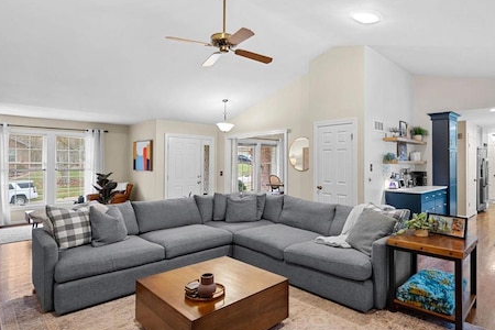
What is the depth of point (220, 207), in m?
4.54
